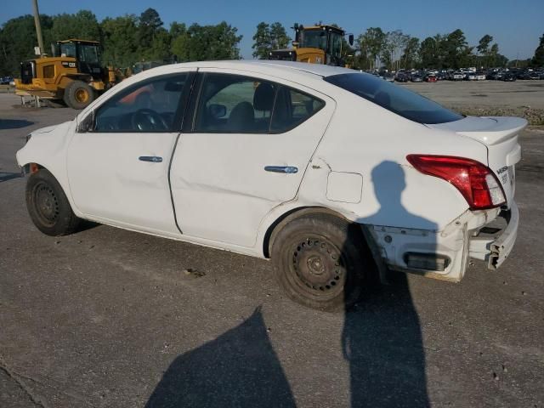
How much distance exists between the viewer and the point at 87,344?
2.98 m

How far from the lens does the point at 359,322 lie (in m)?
3.23

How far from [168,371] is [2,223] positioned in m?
3.69

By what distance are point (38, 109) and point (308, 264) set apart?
2216 cm

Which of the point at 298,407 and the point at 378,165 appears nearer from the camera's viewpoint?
the point at 298,407

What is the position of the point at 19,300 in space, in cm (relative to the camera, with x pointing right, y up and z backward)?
(-189, -72, -354)

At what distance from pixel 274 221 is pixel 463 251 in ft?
4.15

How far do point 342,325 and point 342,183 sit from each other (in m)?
0.96

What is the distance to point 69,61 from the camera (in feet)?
69.8

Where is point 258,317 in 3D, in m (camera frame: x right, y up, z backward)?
(-0.09, -0.79, -3.30)

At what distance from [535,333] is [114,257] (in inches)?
135

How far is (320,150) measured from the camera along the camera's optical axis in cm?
313

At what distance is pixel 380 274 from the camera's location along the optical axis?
311 centimetres

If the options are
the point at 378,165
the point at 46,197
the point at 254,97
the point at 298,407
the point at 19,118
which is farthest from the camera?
the point at 19,118

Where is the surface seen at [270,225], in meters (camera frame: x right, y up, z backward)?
(-0.01, -0.16, -3.41)

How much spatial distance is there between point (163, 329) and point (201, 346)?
0.34m

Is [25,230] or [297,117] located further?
[25,230]

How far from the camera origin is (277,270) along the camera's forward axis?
3432 mm

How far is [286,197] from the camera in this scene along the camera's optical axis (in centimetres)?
326

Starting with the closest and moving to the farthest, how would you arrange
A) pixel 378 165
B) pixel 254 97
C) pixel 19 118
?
pixel 378 165
pixel 254 97
pixel 19 118

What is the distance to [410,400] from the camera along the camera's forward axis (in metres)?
2.47

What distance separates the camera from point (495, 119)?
364 cm

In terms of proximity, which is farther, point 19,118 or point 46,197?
point 19,118
